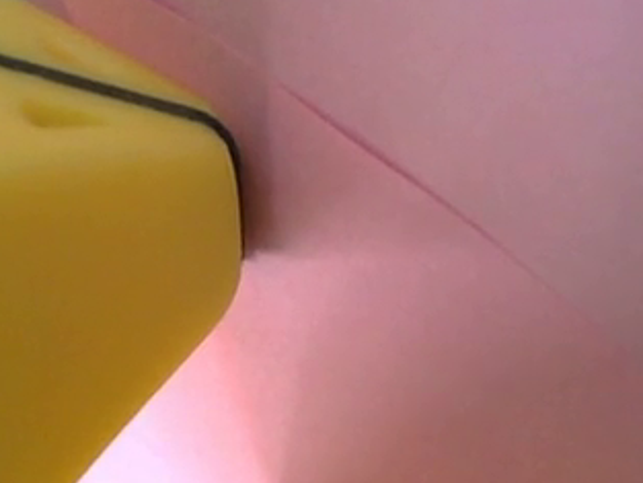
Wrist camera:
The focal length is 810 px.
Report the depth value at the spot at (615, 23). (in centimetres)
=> 4.4 cm
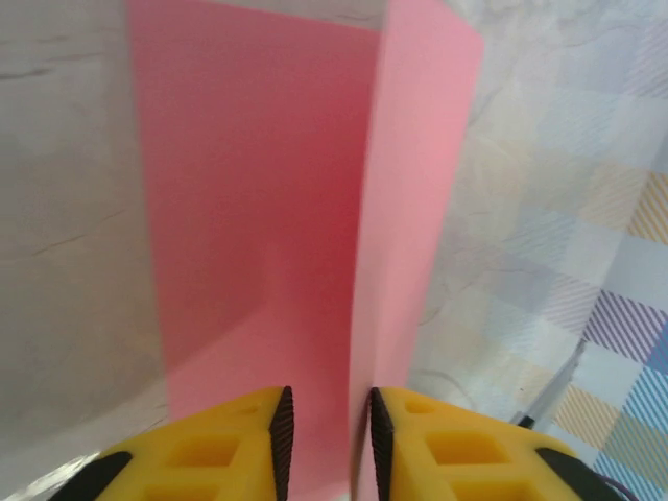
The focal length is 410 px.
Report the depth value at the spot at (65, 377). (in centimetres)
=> 8.1 cm
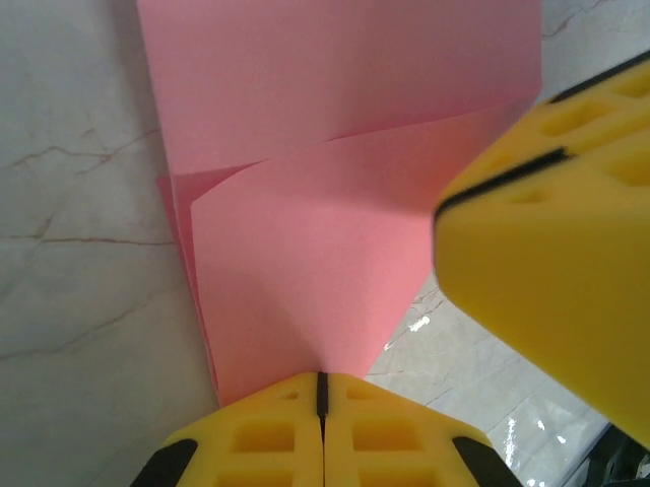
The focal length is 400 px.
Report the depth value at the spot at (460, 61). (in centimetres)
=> 9.2 cm
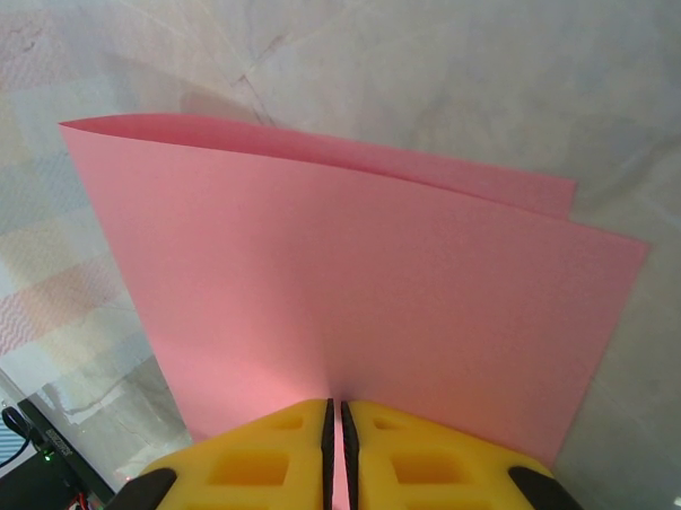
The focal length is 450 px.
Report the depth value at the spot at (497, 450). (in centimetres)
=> 6.7 cm
